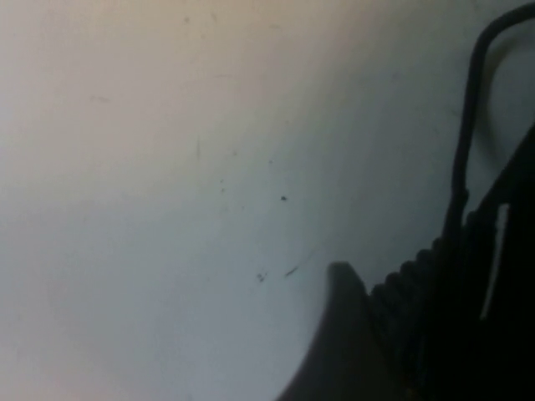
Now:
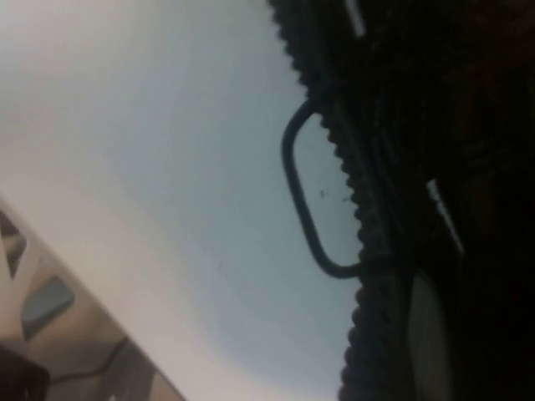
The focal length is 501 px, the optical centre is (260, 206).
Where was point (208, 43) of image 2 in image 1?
[58, 167]
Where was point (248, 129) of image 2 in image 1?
[146, 243]
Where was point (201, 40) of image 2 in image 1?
[49, 167]
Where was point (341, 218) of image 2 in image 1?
[290, 300]
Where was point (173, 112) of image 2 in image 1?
[58, 255]
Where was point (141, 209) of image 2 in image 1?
[76, 369]
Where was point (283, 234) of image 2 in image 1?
[237, 340]
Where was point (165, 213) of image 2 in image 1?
[102, 365]
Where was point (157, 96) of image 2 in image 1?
[34, 245]
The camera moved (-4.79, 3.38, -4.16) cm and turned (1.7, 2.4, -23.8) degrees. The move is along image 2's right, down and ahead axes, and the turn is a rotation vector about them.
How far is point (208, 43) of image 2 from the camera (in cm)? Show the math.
Same point in image 1: (58, 167)
Lens distortion: small
Corrected for the turn = (58, 167) rotated by (-1.7, -2.4, 23.8) degrees = (65, 98)
Shift in x = 65 − 208 = -143 px
Pixels from centre = 65 − 260 = -195 px
Depth = (focal length × move right − pixels from centre × move ahead) ÷ shift = (501 × (-4.79) − (-195) × (-4.16)) ÷ (-143) = (-2399.79 − 811.2) ÷ (-143) = -3210.99 ÷ (-143) = 22.5 cm
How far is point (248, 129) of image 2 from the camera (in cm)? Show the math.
Same point in image 1: (146, 243)
Lens distortion: small
Corrected for the turn = (146, 243) rotated by (-1.7, -2.4, 23.8) degrees = (116, 204)
Shift in x = 116 − 248 = -132 px
Pixels from centre = 116 − 260 = -144 px
Depth = (focal length × move right − pixels from centre × move ahead) ÷ shift = (501 × (-4.79) − (-144) × (-4.16)) ÷ (-132) = (-2399.79 − 599.04) ÷ (-132) = -2998.83 ÷ (-132) = 22.7 cm
